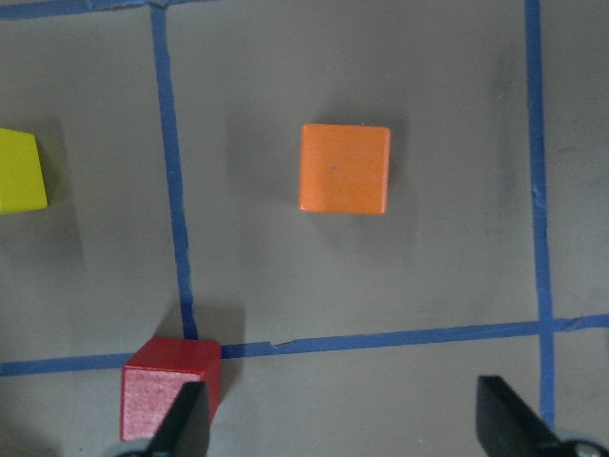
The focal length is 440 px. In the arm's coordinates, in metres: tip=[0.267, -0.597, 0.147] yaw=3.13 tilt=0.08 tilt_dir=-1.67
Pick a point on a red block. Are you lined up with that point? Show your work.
Red block: pixel (167, 362)
Where the gripper would land: (324, 309)
Error right in the image ≈ -0.097 m
Error up in the image ≈ -0.022 m
Image right, in the arm's axes = (cos(yaw), sin(yaw)) = (cos(3.13), sin(3.13)) = (-1.000, 0.012)
Image up, in the arm's axes = (-sin(yaw), cos(yaw)) = (-0.012, -1.000)
Move = error right × image right + error up × image up = -0.097 × (-1.000, 0.012) + (-0.022) × (-0.012, -1.000) = (0.097, 0.021) m
Target = tip + move = (0.267, -0.597) + (0.097, 0.021) = (0.364, -0.576) m
Distance to move = √(0.097² + 0.021²) = 0.099 m
Lined up (within 0.02 m)? 0.099 ≥ 0.02, so no
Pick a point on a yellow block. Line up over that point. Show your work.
Yellow block: pixel (22, 185)
Where the gripper would land: (324, 309)
Error right in the image ≈ -0.184 m
Error up in the image ≈ 0.088 m
Image right, in the arm's axes = (cos(yaw), sin(yaw)) = (cos(3.13), sin(3.13)) = (-1.000, 0.012)
Image up, in the arm's axes = (-sin(yaw), cos(yaw)) = (-0.012, -1.000)
Move = error right × image right + error up × image up = -0.184 × (-1.000, 0.012) + 0.088 × (-0.012, -1.000) = (0.183, -0.090) m
Target = tip + move = (0.267, -0.597) + (0.183, -0.090) = (0.450, -0.687) m
Distance to move = √(0.183² + (-0.090)²) = 0.204 m
Lined up before moving (within 0.02 m)? 0.204 ≥ 0.02, so no
